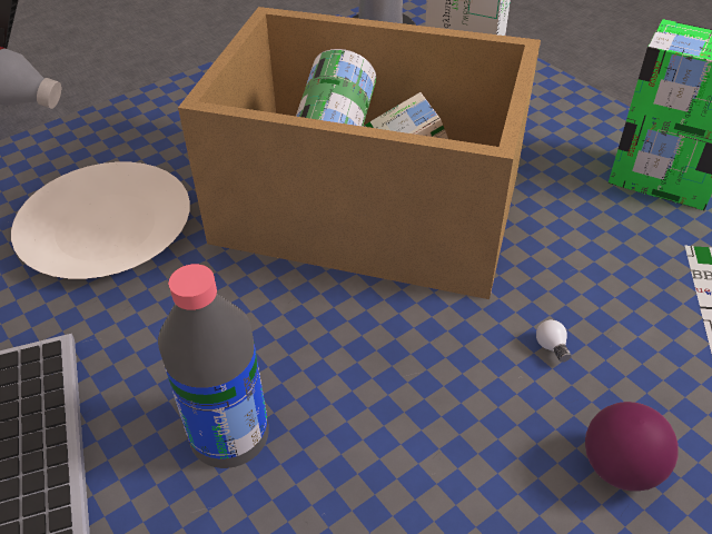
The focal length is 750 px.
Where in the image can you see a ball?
(631, 446)

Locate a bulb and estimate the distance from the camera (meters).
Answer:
[553,338], 0.666 meters

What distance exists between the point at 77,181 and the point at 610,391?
23.93 inches

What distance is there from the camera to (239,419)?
565 millimetres

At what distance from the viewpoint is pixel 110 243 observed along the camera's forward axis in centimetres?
78.8

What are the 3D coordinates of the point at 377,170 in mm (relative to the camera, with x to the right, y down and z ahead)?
(19, -85, 656)

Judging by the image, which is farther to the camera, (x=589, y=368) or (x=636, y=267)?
(x=636, y=267)

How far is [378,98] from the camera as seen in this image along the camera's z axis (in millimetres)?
827

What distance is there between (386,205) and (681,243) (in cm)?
32.7

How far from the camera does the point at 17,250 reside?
75.9 centimetres

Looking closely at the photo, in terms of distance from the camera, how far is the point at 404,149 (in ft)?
2.073

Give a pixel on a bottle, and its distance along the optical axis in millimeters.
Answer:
(213,371), 513 millimeters

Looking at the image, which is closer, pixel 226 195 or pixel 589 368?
pixel 589 368

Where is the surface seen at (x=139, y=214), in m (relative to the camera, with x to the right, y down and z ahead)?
(-0.239, -0.058, 0.820)

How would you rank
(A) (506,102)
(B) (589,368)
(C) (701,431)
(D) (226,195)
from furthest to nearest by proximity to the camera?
(A) (506,102) > (D) (226,195) > (B) (589,368) > (C) (701,431)

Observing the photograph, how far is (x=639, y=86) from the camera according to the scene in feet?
2.491

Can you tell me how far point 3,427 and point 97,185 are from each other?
1.070ft

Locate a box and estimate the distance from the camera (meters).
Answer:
[686,111], 0.753 meters

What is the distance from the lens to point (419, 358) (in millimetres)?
680

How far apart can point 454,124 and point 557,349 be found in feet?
0.947

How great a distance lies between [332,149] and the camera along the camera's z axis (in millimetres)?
654
